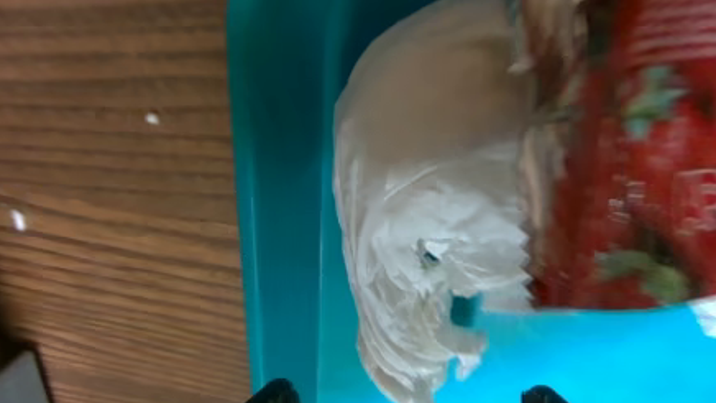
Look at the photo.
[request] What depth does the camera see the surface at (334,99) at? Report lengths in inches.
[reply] 4.4 in.
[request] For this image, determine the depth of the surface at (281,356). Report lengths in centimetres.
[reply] 14.7 cm.
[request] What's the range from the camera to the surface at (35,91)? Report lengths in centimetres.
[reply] 13.4 cm.
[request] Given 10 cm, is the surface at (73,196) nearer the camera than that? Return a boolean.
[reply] False
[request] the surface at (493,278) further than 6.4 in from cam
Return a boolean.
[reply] False
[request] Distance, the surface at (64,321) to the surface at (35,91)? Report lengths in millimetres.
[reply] 80 mm.
